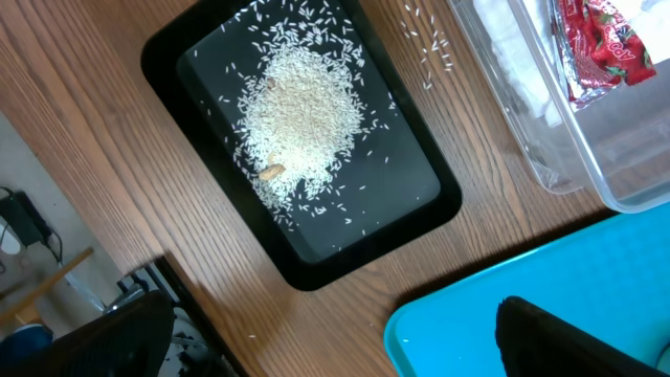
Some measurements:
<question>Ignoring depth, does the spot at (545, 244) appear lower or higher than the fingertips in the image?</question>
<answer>higher</answer>
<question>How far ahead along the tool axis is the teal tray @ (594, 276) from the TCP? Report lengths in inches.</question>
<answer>8.1in</answer>
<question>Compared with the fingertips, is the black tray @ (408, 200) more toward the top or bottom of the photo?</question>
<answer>top</answer>
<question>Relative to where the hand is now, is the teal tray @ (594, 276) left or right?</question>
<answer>right</answer>
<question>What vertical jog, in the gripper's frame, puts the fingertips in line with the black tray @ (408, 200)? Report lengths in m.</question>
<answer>down: 0.090m</answer>
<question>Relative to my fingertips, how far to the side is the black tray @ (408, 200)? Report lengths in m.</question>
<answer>right: 0.073m</answer>
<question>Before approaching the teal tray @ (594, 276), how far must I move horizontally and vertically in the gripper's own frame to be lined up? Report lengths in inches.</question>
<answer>right: 10.6in, down: 6.5in</answer>
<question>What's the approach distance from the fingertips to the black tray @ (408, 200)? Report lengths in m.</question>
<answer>0.236m</answer>
